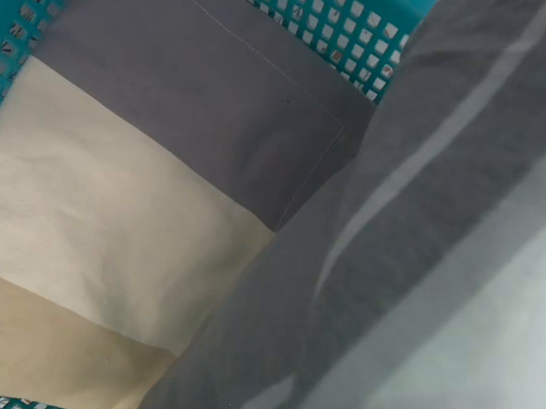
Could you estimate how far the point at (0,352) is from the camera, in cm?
The depth is 24.4 cm.
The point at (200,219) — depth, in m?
Somewhere near 0.265 m.
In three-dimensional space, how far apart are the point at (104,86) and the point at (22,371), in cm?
About 16.8 cm.
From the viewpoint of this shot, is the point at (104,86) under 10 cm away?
No.
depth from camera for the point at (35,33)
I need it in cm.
I'd say 25.7 cm.
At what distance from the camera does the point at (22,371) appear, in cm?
Approximately 24.8 cm.
